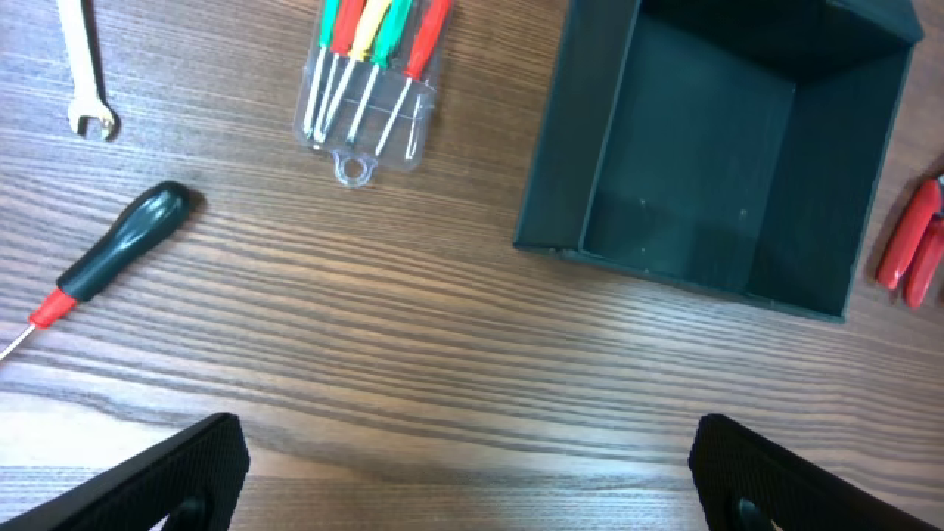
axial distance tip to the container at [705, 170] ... 275 mm
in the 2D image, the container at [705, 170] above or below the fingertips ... above
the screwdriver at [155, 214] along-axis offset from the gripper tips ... 156 mm
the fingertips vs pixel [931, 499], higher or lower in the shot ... higher
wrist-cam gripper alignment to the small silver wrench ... 196 mm to the left, 39 mm up
